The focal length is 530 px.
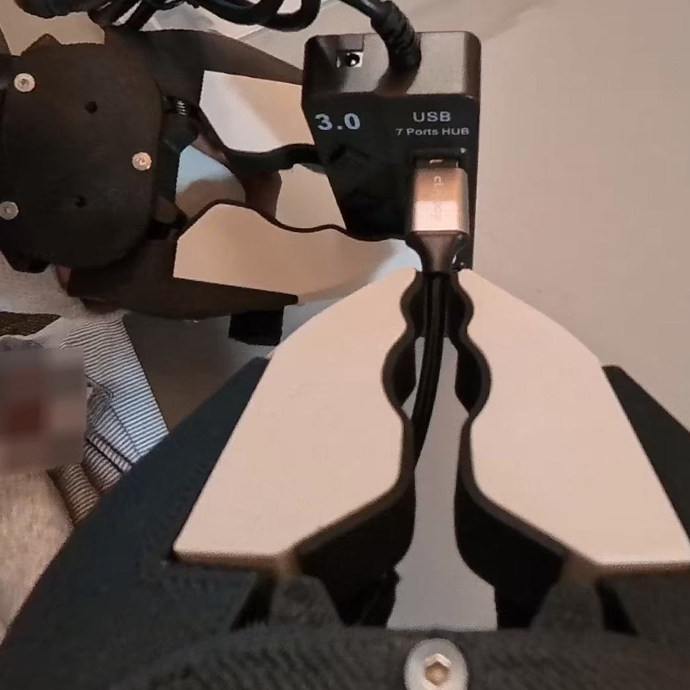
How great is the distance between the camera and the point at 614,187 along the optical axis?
294mm

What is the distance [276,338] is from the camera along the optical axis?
23.6 cm

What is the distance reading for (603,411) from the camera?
0.267ft

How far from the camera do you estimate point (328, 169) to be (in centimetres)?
15.4

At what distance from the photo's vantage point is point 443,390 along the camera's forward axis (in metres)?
0.277

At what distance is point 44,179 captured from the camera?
18.4cm

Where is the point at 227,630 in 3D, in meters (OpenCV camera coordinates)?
(-0.011, 0.030, 0.063)

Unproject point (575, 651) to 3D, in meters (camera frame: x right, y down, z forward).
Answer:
(0.023, 0.030, 0.051)

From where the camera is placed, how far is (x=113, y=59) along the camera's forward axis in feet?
0.589

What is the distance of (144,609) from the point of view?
0.066 m

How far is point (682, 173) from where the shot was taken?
290 mm
